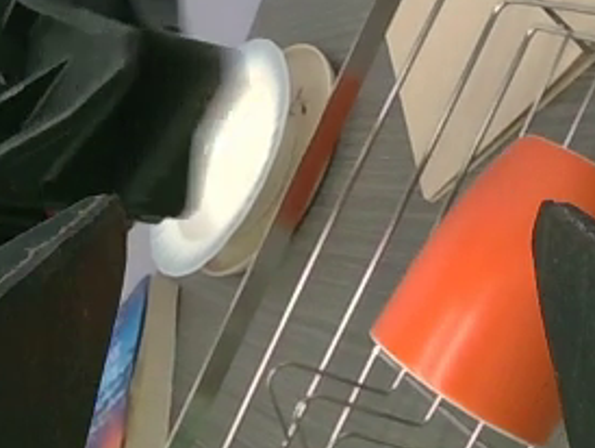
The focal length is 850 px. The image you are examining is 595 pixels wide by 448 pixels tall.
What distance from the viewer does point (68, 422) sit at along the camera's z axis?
0.409 ft

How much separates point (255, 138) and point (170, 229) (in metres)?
0.112

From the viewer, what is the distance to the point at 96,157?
0.849 feet

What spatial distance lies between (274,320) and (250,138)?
0.528ft

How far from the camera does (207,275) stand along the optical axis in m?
0.748

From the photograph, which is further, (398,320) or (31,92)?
(398,320)

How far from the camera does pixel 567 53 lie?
0.451m

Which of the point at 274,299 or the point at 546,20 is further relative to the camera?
the point at 274,299

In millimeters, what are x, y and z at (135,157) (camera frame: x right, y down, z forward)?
(-49, -21, 263)

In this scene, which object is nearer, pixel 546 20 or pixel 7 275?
pixel 7 275

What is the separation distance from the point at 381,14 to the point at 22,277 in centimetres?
32.8

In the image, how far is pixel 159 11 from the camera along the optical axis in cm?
31.4

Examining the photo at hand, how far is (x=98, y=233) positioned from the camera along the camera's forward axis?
0.136m

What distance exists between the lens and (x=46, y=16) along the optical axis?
0.890 feet

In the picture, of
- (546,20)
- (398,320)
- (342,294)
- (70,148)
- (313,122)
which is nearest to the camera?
(70,148)

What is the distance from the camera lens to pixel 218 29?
0.881 m

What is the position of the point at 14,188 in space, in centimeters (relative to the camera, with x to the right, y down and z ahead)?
(-8.5, -1.1, 26.1)

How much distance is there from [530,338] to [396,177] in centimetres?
26.4

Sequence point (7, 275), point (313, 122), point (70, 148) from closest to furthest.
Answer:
point (7, 275) < point (70, 148) < point (313, 122)

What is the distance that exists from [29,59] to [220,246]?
0.370 metres

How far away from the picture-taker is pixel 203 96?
0.257m

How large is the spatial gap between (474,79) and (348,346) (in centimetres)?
18.5

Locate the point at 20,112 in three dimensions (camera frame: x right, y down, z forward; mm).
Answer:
(-86, -35, 268)
